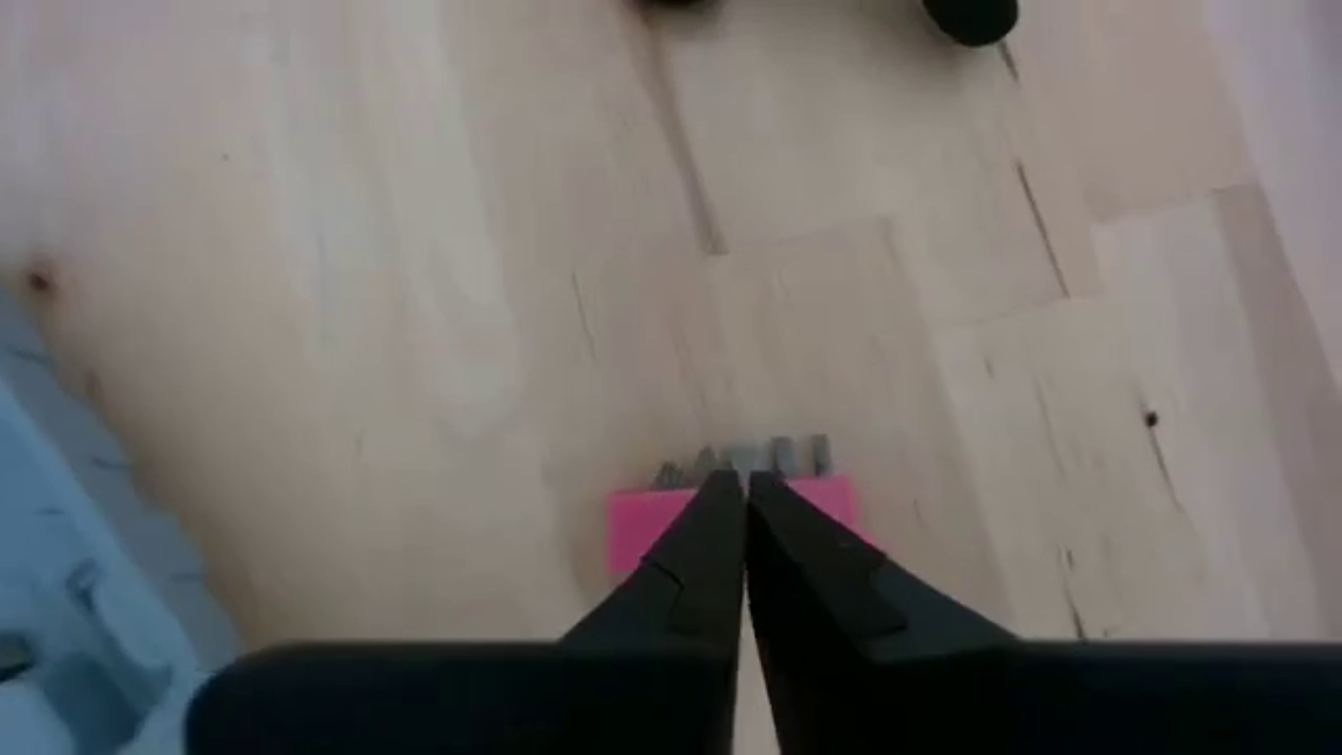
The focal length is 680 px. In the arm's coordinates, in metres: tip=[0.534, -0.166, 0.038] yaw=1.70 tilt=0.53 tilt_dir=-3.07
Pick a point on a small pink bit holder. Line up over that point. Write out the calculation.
Small pink bit holder: pixel (638, 523)
Spot straight below the gripper: (722, 497)
Error right in the picture ≈ -0.017 m
Error up in the picture ≈ -0.006 m
Picture right, in the arm's axes = (cos(yaw), sin(yaw)) = (cos(1.70), sin(1.70)) = (-0.129, 0.992)
Picture up, in the arm's axes = (-sin(yaw), cos(yaw)) = (-0.992, -0.129)
Move = error right · picture right + error up · picture up = -0.017 · (-0.129, 0.992) + (-0.006) · (-0.992, -0.129) = (0.008, -0.016) m
Target = tip + move = (0.534, -0.166) + (0.008, -0.016) = (0.542, -0.182) m
Length of the move = √(0.008² + (-0.016)²) = 0.018 m
Lined up already (within 0.02 m)? 0.018 < 0.02, so yes
